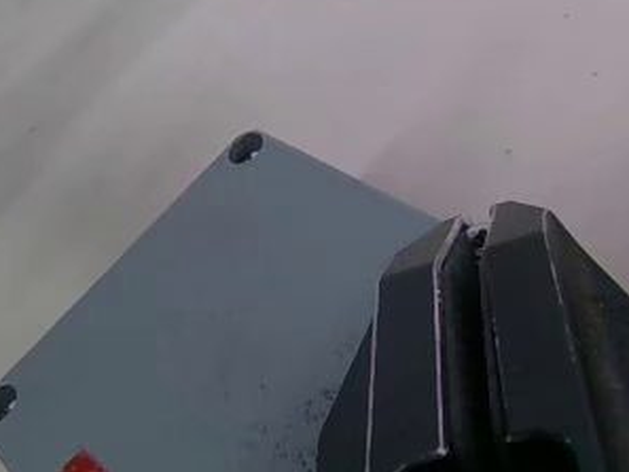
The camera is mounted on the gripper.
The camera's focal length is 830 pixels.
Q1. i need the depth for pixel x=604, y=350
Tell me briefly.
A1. 0.065 m or so.

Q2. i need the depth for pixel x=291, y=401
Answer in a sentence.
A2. I'd say 0.109 m.

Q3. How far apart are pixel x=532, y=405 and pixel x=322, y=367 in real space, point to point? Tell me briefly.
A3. Approximately 0.052 m.

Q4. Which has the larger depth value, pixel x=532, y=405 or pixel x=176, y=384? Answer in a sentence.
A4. Pixel x=176, y=384 is the farther one.

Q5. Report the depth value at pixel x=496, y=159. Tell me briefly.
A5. 0.188 m.

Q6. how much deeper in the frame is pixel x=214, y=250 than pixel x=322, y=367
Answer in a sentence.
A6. Pixel x=214, y=250 is farther by 0.021 m.

